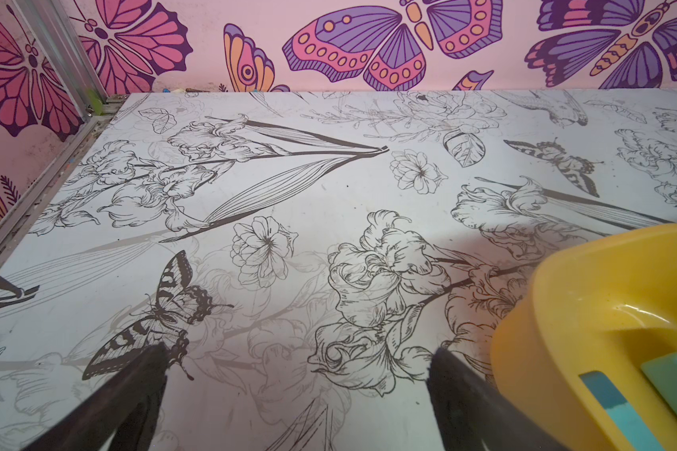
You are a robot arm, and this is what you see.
> How far left/right must the TCP travel to sit in line with the yellow tray located at column 604, row 315? Roughly is fine. Answer in a sentence.
The horizontal offset in the image from the tool tip to the yellow tray located at column 604, row 315 is 20cm right.
> What is the remaining forward travel for the fingers to reach the yellow tray located at column 604, row 315? Roughly is fine. Answer in a sentence.
The forward distance from the fingertips along the gripper's axis to the yellow tray located at column 604, row 315 is 7cm.
